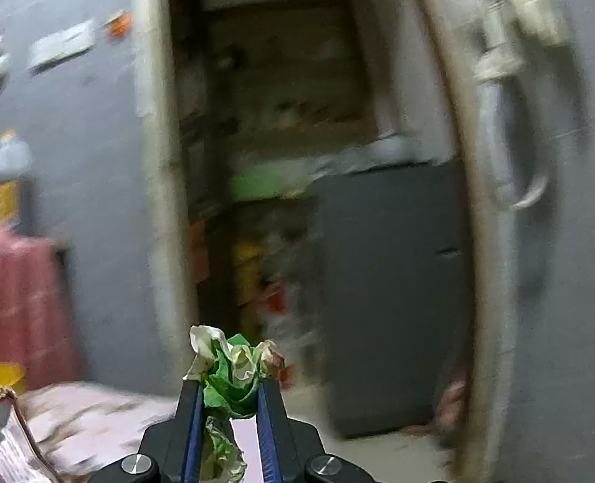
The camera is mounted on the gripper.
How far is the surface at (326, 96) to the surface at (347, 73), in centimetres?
about 19.4 cm

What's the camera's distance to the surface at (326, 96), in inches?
about 80.0 in

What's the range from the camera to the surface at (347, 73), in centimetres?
about 201.9 cm

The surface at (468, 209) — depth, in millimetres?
about 849 mm

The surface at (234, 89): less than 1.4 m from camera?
no

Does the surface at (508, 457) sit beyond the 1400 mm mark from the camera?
no

